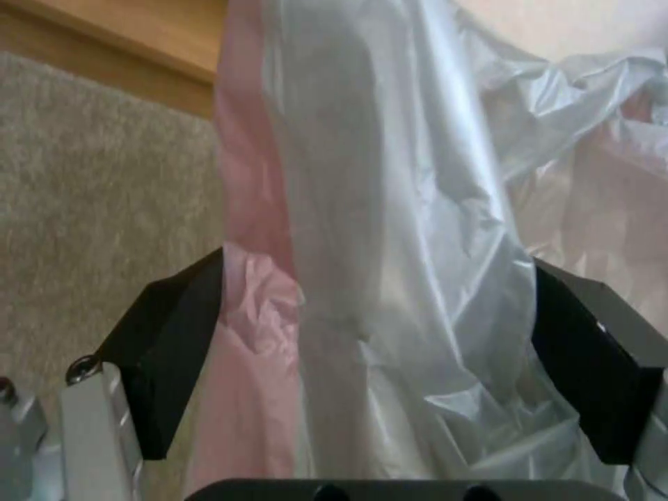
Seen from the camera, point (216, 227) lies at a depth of 375mm.
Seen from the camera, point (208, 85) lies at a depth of 383mm.
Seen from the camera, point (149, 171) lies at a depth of 364mm.
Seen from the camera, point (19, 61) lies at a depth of 345mm.
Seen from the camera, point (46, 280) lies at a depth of 298mm.
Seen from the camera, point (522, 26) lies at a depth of 700mm.
